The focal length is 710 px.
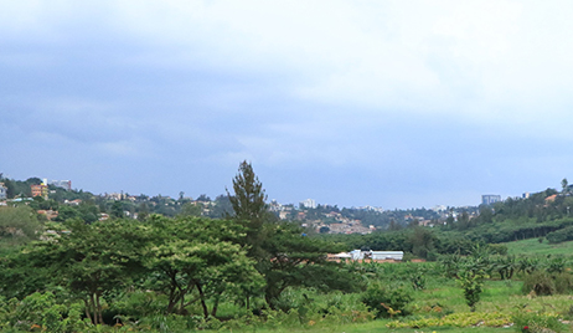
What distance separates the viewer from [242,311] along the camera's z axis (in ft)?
83.2

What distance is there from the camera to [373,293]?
87.4 feet

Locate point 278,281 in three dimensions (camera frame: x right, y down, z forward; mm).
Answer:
(-322, 4550, 27736)

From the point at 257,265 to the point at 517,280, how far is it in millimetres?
21012

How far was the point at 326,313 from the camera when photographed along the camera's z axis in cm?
2549

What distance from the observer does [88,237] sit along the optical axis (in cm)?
2196

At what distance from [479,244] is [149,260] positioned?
6391 cm

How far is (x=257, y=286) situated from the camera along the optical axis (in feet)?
78.8

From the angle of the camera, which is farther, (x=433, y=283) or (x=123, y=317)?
(x=433, y=283)

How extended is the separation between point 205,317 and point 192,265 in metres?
2.24

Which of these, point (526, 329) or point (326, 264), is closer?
point (526, 329)

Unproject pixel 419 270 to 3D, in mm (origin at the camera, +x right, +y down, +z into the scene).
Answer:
(10544, 8234, 55809)

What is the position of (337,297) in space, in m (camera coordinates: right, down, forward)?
(2.55, 6.51, 34.83)

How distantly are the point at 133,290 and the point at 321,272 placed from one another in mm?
7304

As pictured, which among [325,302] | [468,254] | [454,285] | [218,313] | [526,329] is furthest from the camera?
[468,254]

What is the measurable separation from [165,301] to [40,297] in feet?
36.4

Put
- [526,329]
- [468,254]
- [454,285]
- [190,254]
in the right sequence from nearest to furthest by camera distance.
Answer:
[526,329] → [190,254] → [454,285] → [468,254]

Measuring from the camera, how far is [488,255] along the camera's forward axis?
60.4 m

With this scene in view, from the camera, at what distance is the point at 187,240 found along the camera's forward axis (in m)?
23.7

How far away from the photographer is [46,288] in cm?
2412

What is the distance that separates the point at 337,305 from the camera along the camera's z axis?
2960cm

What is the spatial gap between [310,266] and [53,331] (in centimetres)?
1365

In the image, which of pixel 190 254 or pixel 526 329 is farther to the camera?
pixel 190 254
